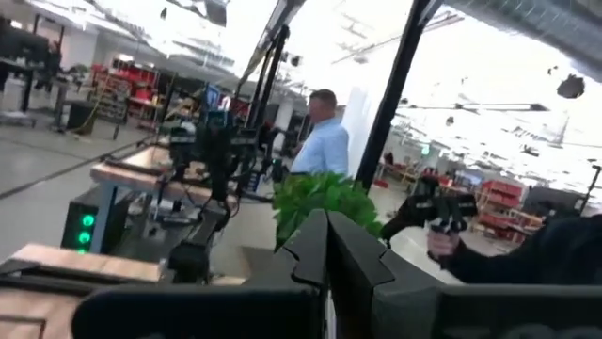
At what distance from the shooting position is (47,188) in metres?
3.140

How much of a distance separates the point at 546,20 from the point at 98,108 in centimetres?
602.8

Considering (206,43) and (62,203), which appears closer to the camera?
(62,203)

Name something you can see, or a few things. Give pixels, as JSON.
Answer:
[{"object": "light blue shirt", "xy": [320, 141]}]

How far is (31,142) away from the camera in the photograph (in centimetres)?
427.8

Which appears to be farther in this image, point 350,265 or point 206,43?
point 206,43

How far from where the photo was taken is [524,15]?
2.469 meters

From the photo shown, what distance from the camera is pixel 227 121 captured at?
0.664 metres

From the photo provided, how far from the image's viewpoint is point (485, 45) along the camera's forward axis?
352.1 centimetres

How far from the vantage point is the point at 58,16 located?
4699 mm

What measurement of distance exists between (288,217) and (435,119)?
15.505ft

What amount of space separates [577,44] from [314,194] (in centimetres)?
341.4

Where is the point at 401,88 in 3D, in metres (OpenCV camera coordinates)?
(0.231, -0.200, 0.718)

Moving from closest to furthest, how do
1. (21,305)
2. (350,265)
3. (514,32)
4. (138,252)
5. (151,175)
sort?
(350,265) → (21,305) → (151,175) → (138,252) → (514,32)

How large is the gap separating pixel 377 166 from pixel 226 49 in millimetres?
4952

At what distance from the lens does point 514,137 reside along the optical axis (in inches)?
177.43

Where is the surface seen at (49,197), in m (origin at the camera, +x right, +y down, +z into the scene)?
(-2.515, 0.241, 2.984)

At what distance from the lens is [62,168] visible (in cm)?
376.2
